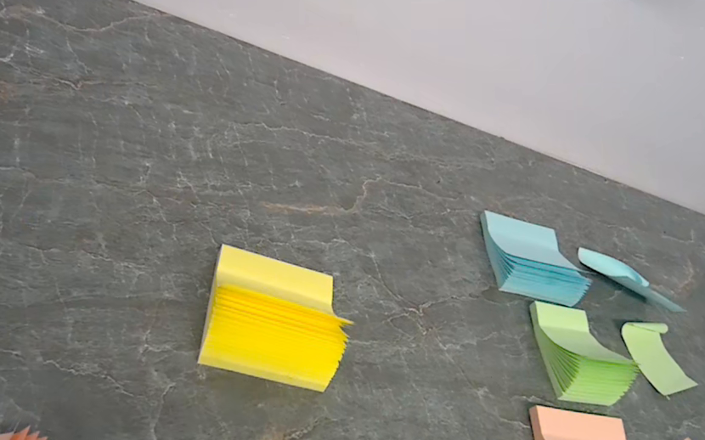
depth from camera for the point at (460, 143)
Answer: 23.1 inches
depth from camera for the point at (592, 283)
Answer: 20.7 inches
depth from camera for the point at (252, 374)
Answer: 12.6 inches
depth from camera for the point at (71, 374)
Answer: 11.0 inches
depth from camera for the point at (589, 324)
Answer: 19.1 inches
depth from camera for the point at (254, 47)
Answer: 21.3 inches
